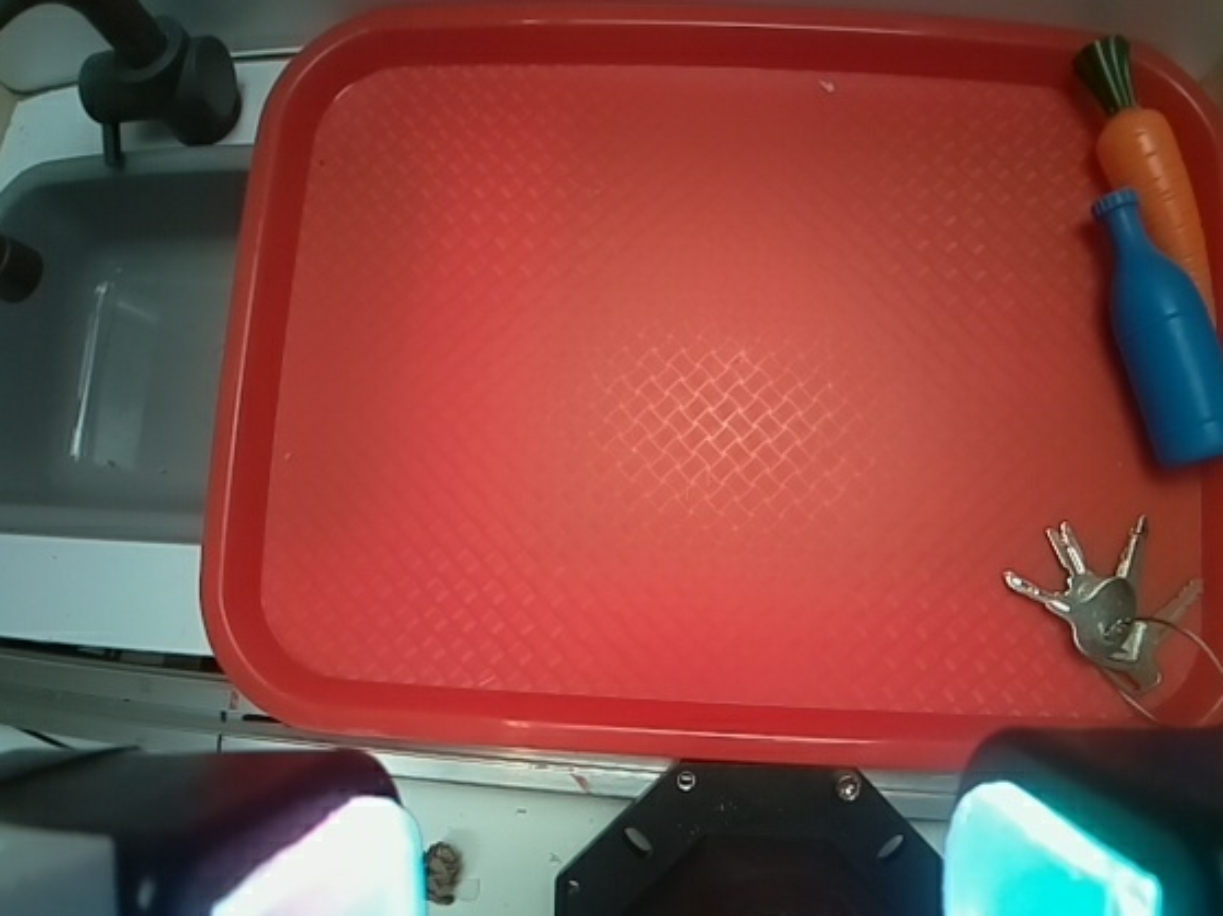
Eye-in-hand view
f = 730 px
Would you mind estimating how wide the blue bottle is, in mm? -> 32 mm
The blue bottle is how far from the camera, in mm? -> 257 mm
